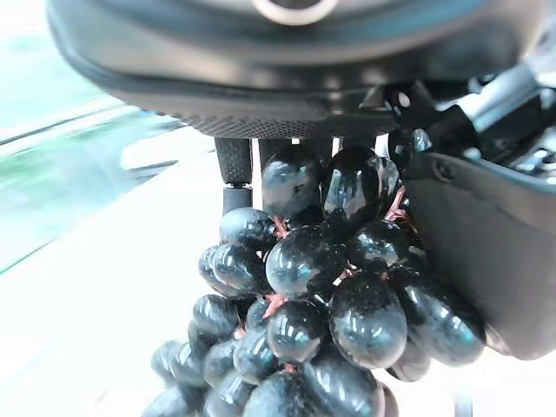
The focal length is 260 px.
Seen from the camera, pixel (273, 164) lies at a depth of 9.9 centimeters.
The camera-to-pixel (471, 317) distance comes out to 7.5 centimeters.
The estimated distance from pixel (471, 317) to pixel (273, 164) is 7.9 centimeters.
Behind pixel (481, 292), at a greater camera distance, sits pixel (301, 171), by 2.1 centimeters.
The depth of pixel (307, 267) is 8.0 centimeters.
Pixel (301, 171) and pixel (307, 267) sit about 3.4 centimeters from each other.
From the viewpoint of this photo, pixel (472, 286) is 7.4 centimeters away.
